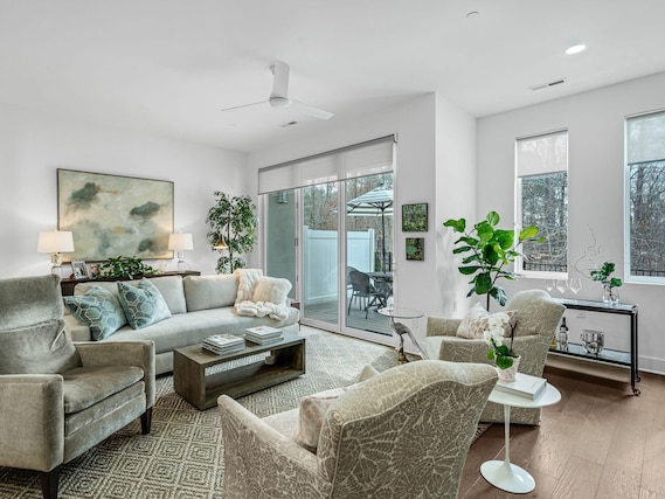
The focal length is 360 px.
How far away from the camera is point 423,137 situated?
13.4ft

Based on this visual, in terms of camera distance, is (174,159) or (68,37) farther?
(174,159)

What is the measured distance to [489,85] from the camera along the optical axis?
386 cm

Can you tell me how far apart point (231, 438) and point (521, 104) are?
4.64 meters

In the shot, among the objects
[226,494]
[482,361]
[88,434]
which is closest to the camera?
[226,494]

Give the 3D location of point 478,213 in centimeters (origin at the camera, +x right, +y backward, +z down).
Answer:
(191, -485, -47)

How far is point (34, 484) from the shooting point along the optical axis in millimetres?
1877

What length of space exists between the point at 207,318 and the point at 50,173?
9.21 feet

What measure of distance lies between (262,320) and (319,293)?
1594 millimetres

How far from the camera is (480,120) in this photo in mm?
4823

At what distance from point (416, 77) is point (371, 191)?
153cm

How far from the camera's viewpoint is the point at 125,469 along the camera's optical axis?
2021 mm

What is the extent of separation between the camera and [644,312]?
3719 millimetres

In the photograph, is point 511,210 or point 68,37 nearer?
point 68,37

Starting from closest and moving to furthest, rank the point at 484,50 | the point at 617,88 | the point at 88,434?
1. the point at 88,434
2. the point at 484,50
3. the point at 617,88

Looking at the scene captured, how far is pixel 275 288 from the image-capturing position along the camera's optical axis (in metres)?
4.39

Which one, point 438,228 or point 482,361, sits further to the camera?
point 438,228

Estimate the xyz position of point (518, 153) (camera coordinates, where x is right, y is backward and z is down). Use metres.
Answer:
(2.27, -4.57, -1.18)

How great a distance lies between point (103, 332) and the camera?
10.0ft

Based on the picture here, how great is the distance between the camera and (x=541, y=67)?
3.45 metres

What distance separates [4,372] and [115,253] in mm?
3226

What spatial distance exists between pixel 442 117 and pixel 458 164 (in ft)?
2.09

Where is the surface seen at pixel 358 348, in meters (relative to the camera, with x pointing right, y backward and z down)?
(0.30, -4.41, 1.20)
